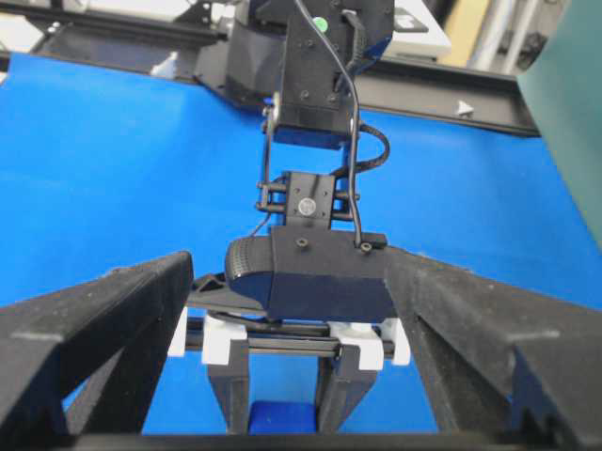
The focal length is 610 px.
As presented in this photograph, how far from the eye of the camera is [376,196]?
646mm

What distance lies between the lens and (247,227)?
57.8 centimetres

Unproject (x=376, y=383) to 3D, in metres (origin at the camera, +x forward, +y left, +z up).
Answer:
(0.469, -0.061, -0.116)

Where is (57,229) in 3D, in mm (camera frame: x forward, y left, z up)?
(534, 209, 3)

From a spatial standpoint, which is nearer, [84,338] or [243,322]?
[84,338]

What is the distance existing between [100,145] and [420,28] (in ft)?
2.253

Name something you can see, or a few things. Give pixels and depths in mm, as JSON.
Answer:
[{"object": "black frame rail", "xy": [470, 100], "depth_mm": 843}]

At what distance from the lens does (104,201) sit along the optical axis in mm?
572

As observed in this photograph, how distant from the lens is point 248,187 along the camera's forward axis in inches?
24.60

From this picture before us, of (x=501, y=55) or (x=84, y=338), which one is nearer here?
(x=84, y=338)

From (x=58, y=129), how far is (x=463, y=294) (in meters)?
0.617

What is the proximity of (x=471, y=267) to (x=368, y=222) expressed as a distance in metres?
0.109

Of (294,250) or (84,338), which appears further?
(294,250)

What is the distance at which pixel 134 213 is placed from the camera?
0.567m

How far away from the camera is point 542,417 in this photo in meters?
0.080

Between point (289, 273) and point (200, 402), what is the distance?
195mm

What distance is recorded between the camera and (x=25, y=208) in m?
0.548

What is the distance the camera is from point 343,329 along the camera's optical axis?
0.340 metres
